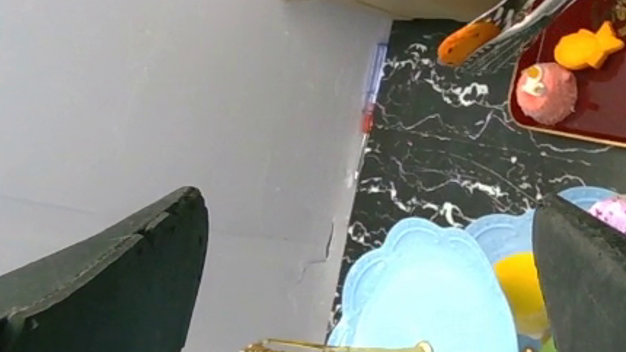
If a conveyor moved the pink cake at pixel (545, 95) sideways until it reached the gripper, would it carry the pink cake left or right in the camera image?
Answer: left
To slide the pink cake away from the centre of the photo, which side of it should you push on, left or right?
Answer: left
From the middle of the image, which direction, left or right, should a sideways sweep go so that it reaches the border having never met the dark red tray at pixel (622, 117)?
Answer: left
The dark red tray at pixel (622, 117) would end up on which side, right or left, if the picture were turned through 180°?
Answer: left
